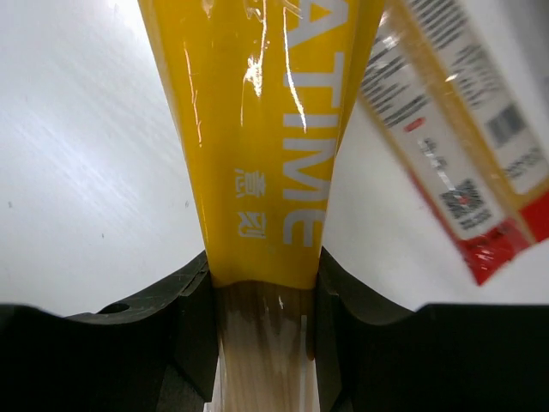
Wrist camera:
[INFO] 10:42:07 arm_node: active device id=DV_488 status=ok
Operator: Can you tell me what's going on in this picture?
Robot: A black gripper is holding a shiny packet above a pale surface, with more packaging lying off to the right.
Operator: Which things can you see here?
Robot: A yellow packet with a clear end, other packets with printed labels, two black gripper fingers and a white surface.
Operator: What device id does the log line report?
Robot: The log line reports the device id DV_488.
Operator: Depth reading at the spot at (x=389, y=169)? Answer in metres. Digits only.
Robot: 0.253
Operator: Checking: how far is the spot at (x=322, y=82) from my camera right now? Answer in metres. Digits only.
Robot: 0.077
Operator: checking depth order, the bag at (x=257, y=129) or the red pack at (x=467, y=163) nearer the camera?
Robot: bag
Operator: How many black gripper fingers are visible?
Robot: Two fingers.
Operator: distance camera the spot at (x=41, y=27)
Answer in metres. Digits only.
Robot: 0.227
